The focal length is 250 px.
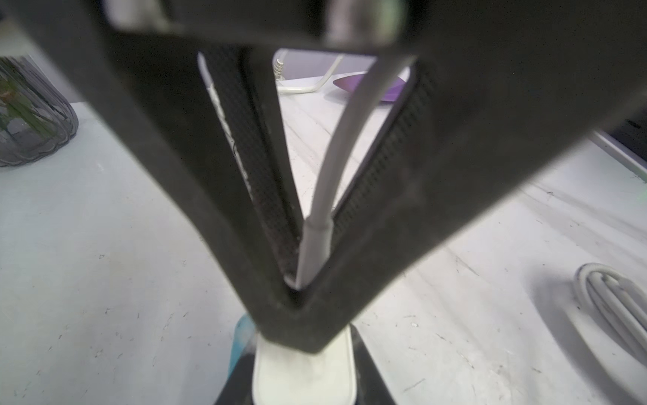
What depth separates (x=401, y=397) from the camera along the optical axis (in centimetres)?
13.8

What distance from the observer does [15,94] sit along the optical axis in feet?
0.78

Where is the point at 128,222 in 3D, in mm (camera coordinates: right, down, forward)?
(-174, 17, 212)

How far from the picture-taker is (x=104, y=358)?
0.15 meters

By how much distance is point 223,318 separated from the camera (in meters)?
0.16

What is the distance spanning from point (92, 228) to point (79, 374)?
115 mm

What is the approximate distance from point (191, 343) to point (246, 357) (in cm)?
10.6

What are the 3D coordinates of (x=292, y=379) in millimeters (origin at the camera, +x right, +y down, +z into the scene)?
(-8, 43, 66)

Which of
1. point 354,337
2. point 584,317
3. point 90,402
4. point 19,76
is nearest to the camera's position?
point 354,337

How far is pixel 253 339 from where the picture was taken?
0.276 feet

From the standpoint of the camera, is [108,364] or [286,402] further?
[108,364]

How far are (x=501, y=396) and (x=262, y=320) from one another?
0.481ft

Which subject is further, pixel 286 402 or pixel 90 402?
pixel 90 402

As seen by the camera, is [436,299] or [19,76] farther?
[19,76]

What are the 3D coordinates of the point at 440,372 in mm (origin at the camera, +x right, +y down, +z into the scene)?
(64, 88, 145)

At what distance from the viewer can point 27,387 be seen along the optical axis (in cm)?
13.9

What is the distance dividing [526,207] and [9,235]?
1.449 feet

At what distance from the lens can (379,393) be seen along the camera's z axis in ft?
0.21

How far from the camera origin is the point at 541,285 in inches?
6.84

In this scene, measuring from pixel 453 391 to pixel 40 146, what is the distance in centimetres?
43.5

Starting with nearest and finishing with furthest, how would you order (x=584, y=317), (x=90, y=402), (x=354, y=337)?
(x=354, y=337)
(x=90, y=402)
(x=584, y=317)

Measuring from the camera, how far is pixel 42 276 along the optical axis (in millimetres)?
182

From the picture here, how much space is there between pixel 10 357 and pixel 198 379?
12.7 cm
